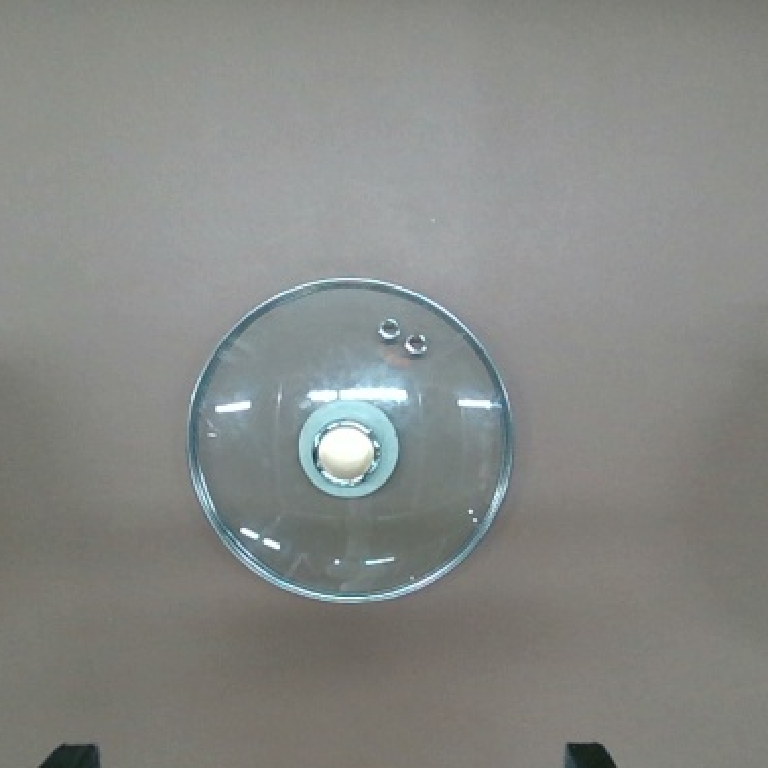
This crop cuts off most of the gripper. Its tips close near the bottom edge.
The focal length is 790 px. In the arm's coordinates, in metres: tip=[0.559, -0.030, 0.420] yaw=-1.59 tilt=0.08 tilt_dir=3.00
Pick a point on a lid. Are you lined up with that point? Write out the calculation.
Lid: at (352, 429)
Going straight down, the gripper lands at: (375, 459)
Offset right in the picture ~ -0.015 m
Offset up in the picture ~ 0.021 m
Picture right, in the arm's axes = (cos(yaw), sin(yaw)) = (cos(-1.59), sin(-1.59)) = (-0.019, -1.000)
Picture up, in the arm's axes = (-sin(yaw), cos(yaw)) = (1.000, -0.019)
Move = offset right * picture right + offset up * picture up = -0.015 * (-0.019, -1.000) + 0.021 * (1.000, -0.019) = (0.021, 0.015) m
Goal = tip + move = (0.559, -0.030) + (0.021, 0.015) = (0.580, -0.015) m
Length of the move = sqrt(0.021**2 + 0.015**2) = 0.026 m
Lined up (within 0.02 m)? 0.026 >= 0.02, so no
